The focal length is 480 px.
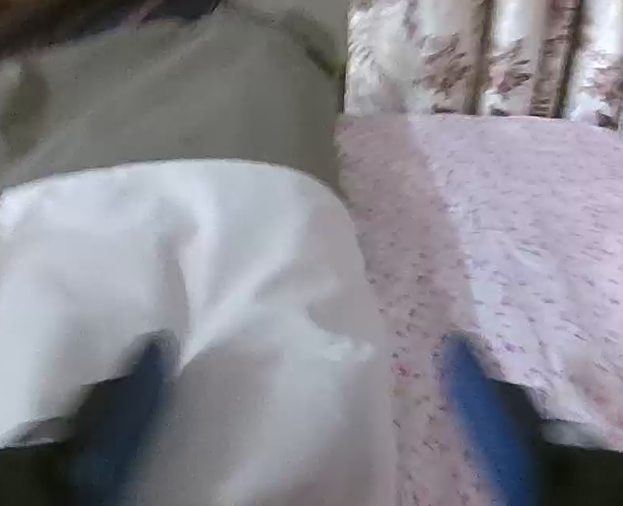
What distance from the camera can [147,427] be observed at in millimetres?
89

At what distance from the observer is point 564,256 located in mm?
276

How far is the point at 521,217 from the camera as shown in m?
0.307

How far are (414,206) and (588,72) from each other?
0.989 feet

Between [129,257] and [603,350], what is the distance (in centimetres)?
22.8

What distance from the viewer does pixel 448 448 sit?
0.184 m

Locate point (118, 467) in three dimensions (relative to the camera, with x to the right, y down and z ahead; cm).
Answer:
(-3.4, 3.9, 7.5)

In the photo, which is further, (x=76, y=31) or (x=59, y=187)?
(x=76, y=31)

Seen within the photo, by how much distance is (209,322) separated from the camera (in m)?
0.124

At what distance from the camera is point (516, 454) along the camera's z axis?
0.076 metres

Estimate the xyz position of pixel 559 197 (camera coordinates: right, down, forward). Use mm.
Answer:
(187, -39, 327)

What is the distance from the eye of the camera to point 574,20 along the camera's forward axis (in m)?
0.406

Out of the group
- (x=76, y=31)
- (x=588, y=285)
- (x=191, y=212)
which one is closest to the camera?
(x=191, y=212)

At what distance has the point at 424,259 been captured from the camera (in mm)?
278

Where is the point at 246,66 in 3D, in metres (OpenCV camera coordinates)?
(-0.037, -0.107, 0.262)

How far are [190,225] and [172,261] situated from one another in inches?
0.70

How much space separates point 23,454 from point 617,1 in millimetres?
545

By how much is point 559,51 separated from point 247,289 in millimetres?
455

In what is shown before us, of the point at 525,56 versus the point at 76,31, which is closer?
the point at 525,56

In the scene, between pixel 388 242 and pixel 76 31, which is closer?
pixel 388 242

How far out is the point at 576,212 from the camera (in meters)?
0.313

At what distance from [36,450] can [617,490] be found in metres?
0.094

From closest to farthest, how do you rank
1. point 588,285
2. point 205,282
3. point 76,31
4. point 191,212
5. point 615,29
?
point 205,282, point 191,212, point 588,285, point 615,29, point 76,31
